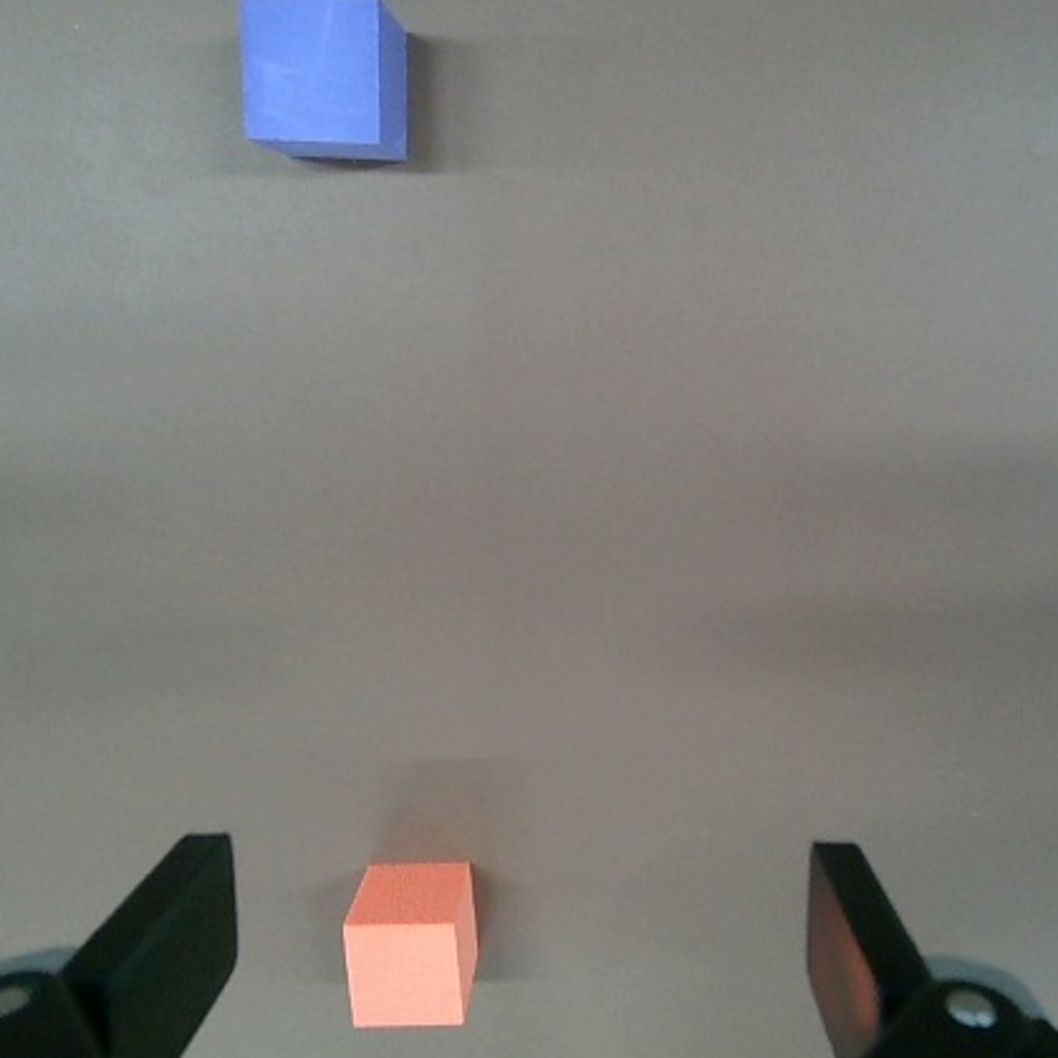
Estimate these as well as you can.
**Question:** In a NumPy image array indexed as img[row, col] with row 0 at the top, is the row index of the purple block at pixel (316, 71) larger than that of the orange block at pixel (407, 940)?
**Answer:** no

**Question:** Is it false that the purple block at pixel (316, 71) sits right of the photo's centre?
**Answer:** yes

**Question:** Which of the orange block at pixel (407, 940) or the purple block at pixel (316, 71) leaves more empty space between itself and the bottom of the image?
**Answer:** the purple block

